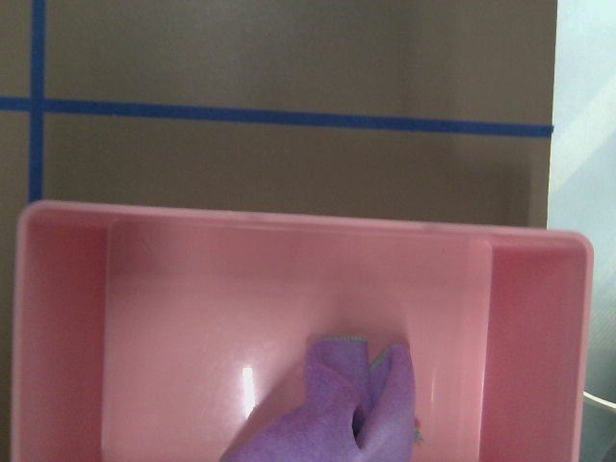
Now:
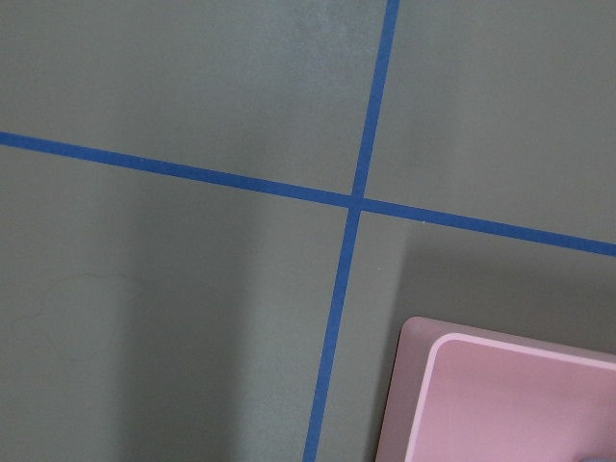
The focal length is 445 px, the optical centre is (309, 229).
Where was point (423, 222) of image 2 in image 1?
[113, 116]
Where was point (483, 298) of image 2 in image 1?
[189, 188]
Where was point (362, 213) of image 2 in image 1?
[45, 114]
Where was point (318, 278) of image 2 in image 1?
[9, 190]
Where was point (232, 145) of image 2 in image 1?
out of view
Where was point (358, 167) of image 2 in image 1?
[33, 67]
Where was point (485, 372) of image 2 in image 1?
[201, 262]
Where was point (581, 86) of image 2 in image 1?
out of view
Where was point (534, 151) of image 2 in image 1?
[220, 26]
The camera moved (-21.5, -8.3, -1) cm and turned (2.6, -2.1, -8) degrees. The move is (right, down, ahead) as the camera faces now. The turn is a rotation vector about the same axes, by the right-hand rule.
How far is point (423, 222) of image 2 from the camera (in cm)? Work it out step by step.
Same point in image 1: (113, 116)
Lens distortion: small
Corrected for the turn = (113, 116) rotated by (-2.6, 2.1, 8) degrees = (150, 114)
Shift in x = 150 - 423 = -273 px
Pixels from centre = 150 - 309 = -159 px
Depth = (focal length * move right - pixels from centre * move ahead) / shift = (445 * (-21.5) - (-159) * (-1)) / (-273) = (-9567.5 - 159) / (-273) = -9726.5 / (-273) = 35.6 cm
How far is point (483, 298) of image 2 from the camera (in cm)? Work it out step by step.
Same point in image 1: (189, 188)
Lens distortion: small
Corrected for the turn = (189, 188) rotated by (-2.6, 2.1, 8) degrees = (212, 194)
Shift in x = 212 - 483 = -271 px
Pixels from centre = 212 - 309 = -97 px
Depth = (focal length * move right - pixels from centre * move ahead) / shift = (445 * (-21.5) - (-97) * (-1)) / (-271) = (-9567.5 - 97) / (-271) = -9664.5 / (-271) = 35.7 cm
